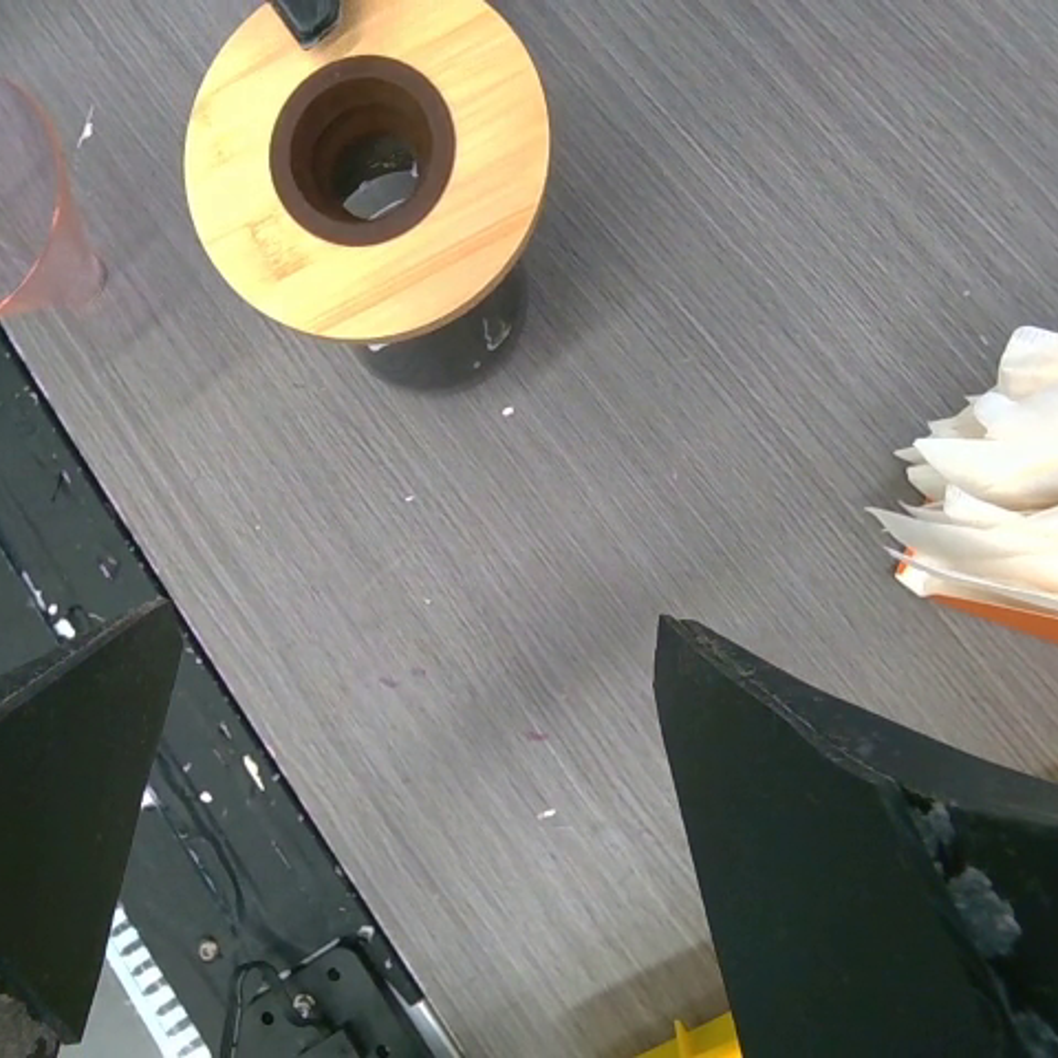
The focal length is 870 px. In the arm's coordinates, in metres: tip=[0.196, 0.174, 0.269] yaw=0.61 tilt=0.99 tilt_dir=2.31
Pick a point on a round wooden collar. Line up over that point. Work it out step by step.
Round wooden collar: pixel (430, 76)
Going straight down, the gripper lands at: (531, 621)
Gap right in the image ≈ -0.017 m
Gap up in the image ≈ 0.174 m
Image right, in the arm's axes = (cos(yaw), sin(yaw)) = (cos(0.61), sin(0.61)) = (0.820, 0.573)
Image up, in the arm's axes = (-sin(yaw), cos(yaw)) = (-0.573, 0.820)
Move = gap right · image right + gap up · image up = -0.017 · (0.820, 0.573) + 0.174 · (-0.573, 0.820) = (-0.114, 0.133) m
New position = tip + move = (0.196, 0.174) + (-0.114, 0.133) = (0.082, 0.307) m
Distance to move = √((-0.114)² + 0.133²) = 0.175 m
Lined up before the move (within 0.02 m)? 0.175 ≥ 0.02, so no
